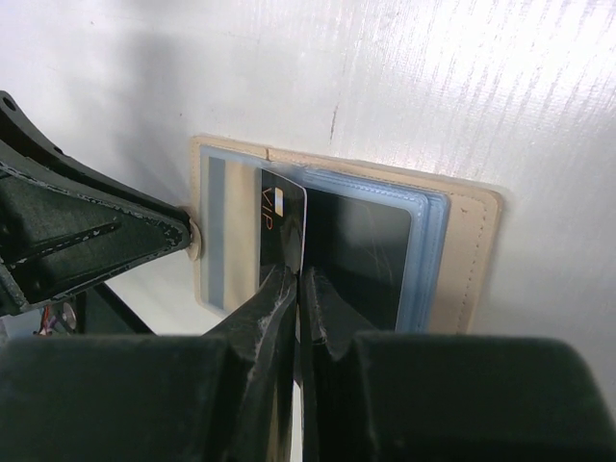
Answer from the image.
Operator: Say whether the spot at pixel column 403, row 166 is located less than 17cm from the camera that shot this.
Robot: yes
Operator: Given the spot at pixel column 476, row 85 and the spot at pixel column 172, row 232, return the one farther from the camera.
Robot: The spot at pixel column 172, row 232 sits farther back.
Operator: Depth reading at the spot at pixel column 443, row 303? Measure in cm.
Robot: Somewhere near 13.1cm.
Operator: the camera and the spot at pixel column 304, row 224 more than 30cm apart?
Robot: no
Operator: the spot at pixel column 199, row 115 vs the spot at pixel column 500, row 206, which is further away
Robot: The spot at pixel column 199, row 115 is deeper.
